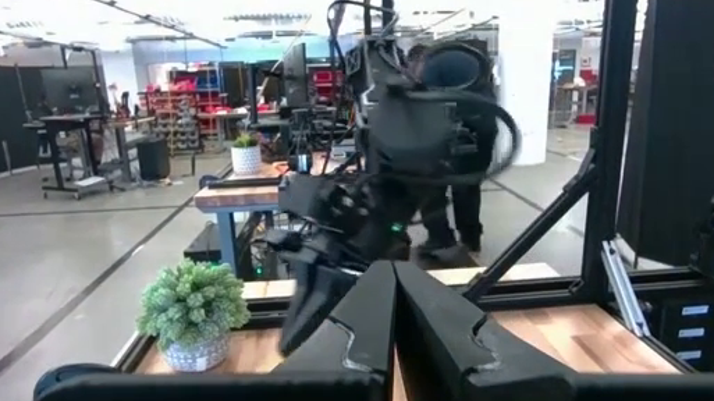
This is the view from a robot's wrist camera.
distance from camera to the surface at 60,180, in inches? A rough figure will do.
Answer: It's roughly 212 in from the lens.
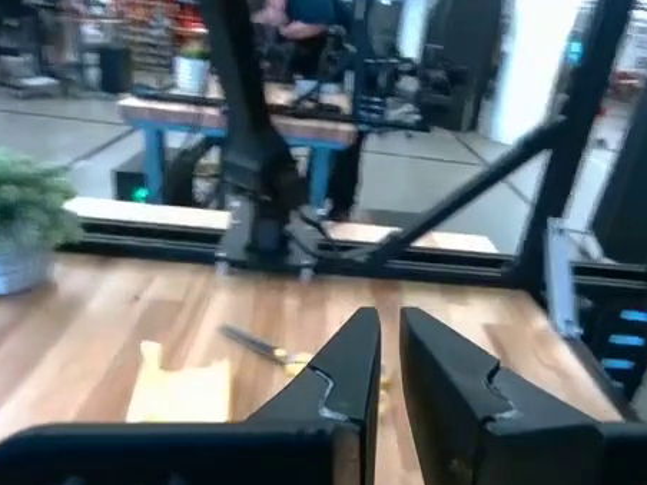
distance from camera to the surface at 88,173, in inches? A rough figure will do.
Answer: It's roughly 132 in from the lens.
